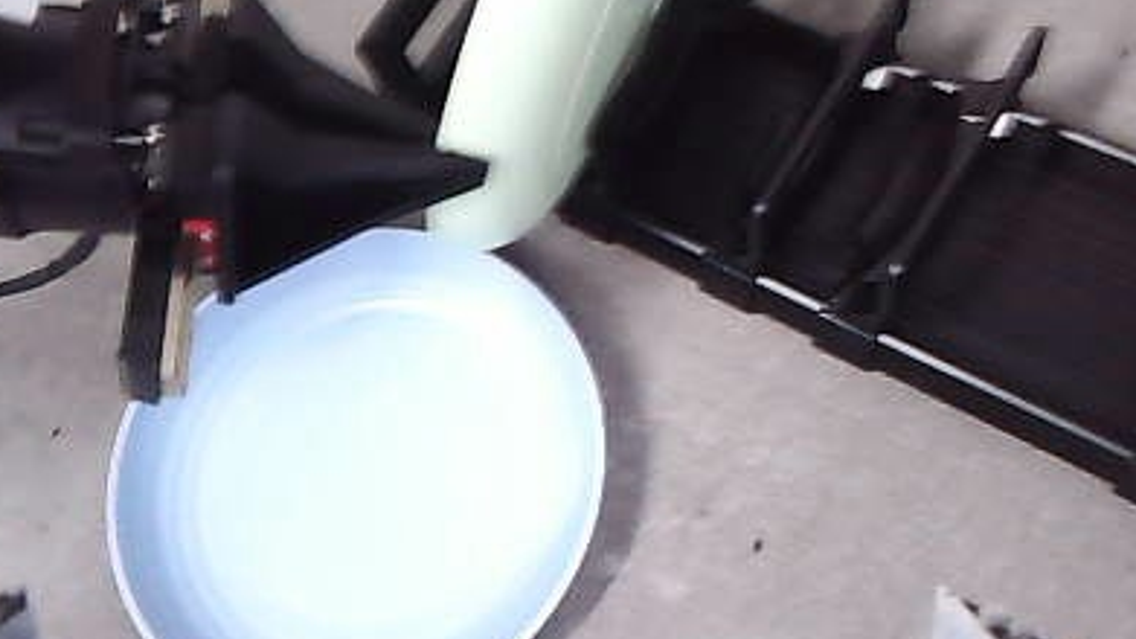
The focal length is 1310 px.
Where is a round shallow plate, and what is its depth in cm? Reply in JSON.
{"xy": [353, 524], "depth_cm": 51.9}
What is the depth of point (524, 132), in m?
0.386
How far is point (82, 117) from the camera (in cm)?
33.5
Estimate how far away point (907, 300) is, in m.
0.491
